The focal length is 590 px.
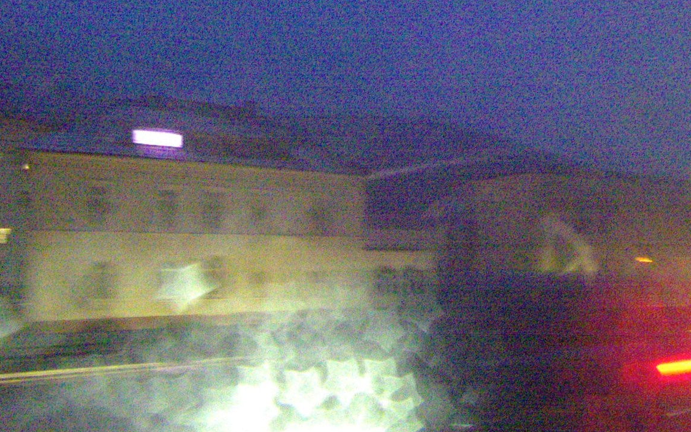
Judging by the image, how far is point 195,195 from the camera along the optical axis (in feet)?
118

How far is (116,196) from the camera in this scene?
3395 cm

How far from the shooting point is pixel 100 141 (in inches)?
1330

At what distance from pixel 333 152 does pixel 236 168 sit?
7.38 m

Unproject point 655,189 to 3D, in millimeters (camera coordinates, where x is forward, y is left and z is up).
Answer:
(55810, -29824, 2458)

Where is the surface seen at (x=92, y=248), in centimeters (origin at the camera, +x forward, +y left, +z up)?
(3334, 1406, -179)

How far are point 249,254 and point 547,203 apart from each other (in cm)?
2657

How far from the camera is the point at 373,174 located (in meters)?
40.4

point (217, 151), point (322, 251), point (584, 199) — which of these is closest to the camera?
point (217, 151)

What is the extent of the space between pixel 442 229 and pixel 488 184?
7.07 meters

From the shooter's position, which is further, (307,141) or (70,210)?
(307,141)

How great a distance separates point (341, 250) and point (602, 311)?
36583mm

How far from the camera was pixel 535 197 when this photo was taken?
49221mm

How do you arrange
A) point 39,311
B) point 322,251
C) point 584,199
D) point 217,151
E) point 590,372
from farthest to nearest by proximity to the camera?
point 584,199 → point 322,251 → point 217,151 → point 39,311 → point 590,372

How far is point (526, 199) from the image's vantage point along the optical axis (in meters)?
49.8

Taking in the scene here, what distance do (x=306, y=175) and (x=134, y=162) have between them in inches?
415

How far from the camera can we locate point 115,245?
3388 centimetres

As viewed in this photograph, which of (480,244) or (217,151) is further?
(480,244)

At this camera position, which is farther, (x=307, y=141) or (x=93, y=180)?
(x=307, y=141)

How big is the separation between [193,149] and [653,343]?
114 ft

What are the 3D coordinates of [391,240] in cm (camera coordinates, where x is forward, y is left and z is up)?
(4187, -329, -169)

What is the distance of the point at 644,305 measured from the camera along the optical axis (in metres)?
3.79

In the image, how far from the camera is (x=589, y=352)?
10.2 ft
